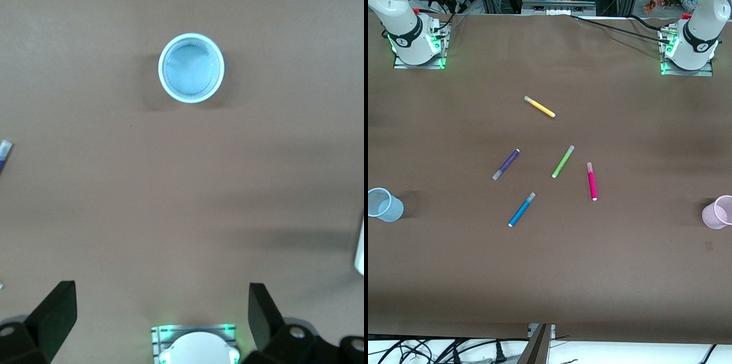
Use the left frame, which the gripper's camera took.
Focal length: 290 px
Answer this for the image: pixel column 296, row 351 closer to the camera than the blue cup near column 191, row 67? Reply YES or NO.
YES.
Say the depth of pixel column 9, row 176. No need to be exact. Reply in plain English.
Approximately 22in.
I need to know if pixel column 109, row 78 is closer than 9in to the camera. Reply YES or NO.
NO.
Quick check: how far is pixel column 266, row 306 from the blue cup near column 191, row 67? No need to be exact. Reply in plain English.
roughly 17in
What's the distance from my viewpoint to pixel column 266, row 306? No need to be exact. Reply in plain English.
Estimated at 5in.
